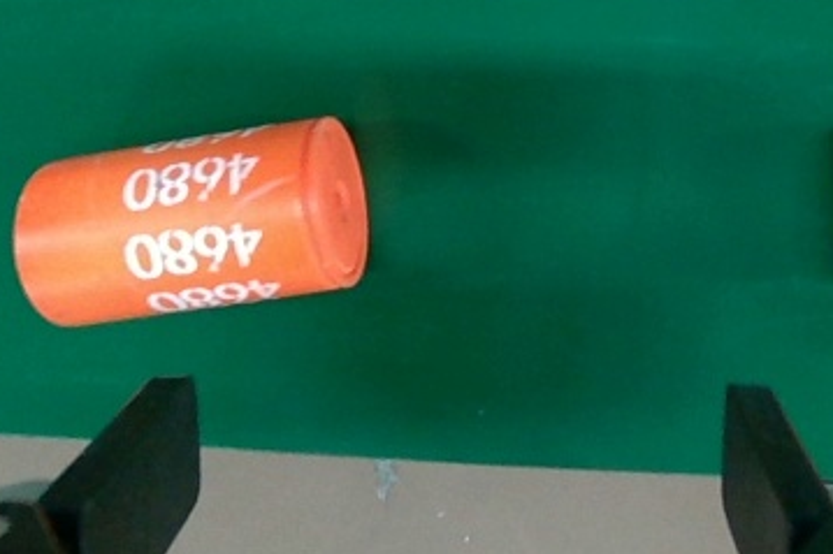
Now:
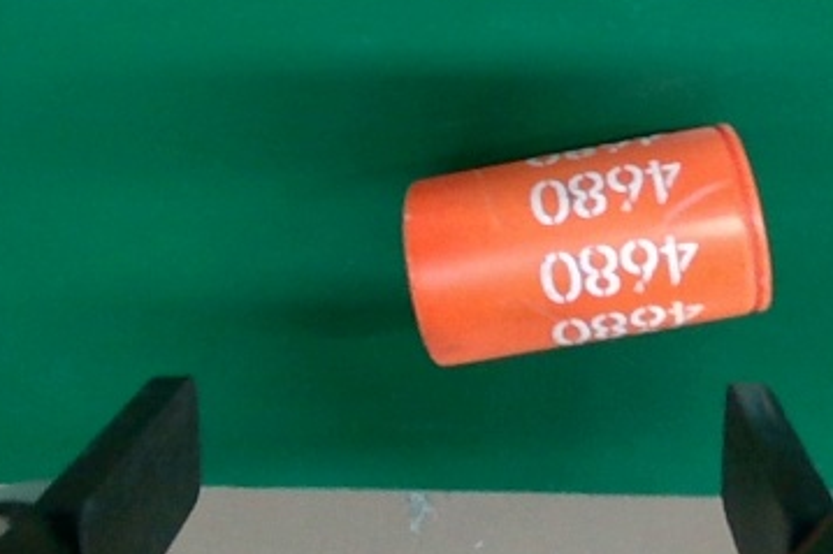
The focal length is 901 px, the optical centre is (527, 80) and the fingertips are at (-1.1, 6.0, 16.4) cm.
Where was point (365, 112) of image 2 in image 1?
[338, 105]
